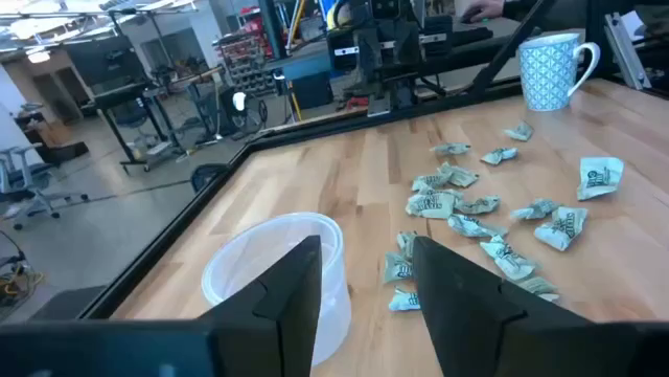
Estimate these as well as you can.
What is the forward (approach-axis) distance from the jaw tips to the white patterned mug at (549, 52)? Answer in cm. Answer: 36 centimetres
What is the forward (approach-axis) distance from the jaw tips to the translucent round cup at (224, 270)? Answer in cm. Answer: 10 centimetres
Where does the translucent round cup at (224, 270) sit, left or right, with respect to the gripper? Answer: Left
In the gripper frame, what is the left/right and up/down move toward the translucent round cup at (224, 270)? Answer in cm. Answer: Left 9 centimetres, down 8 centimetres
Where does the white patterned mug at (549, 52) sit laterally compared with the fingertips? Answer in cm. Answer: Right 25 centimetres
